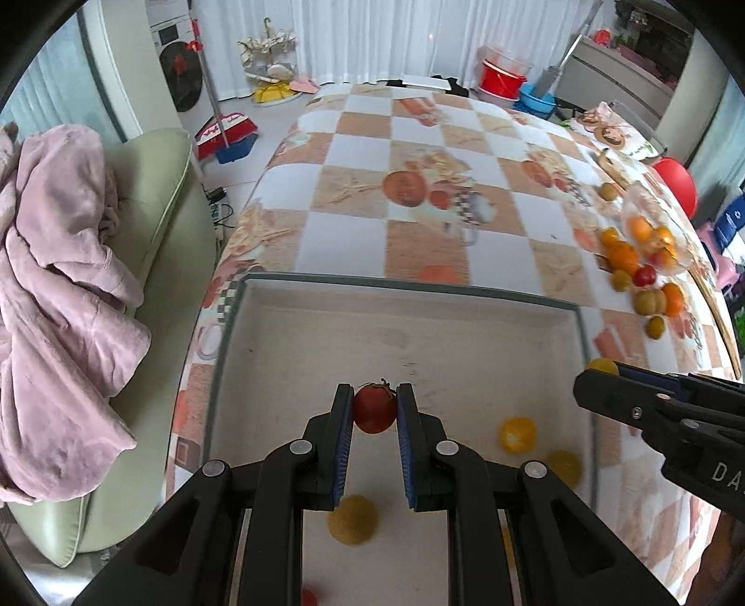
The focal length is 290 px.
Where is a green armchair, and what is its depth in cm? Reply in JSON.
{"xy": [154, 196], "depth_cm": 40.9}
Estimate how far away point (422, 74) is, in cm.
152.3
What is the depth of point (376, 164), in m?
0.255
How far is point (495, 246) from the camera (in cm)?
21.8
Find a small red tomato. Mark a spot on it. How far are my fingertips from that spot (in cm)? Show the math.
Where the fingertips would meet: pixel (374, 393), depth ≈ 13.1 cm
Small red tomato: pixel (373, 412), depth ≈ 11.3 cm
Forward = object depth - fingertip depth = 11.3 - 13.1 = -1.8 cm
Right of the fingertips ≈ 0.0 cm
Down from the fingertips ≈ 0.3 cm
Distance = √(forward² + right² + down²) = √((-1.8)² + 0.0² + 0.3²) = 1.8 cm
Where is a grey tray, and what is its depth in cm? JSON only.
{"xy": [400, 285], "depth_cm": 15.4}
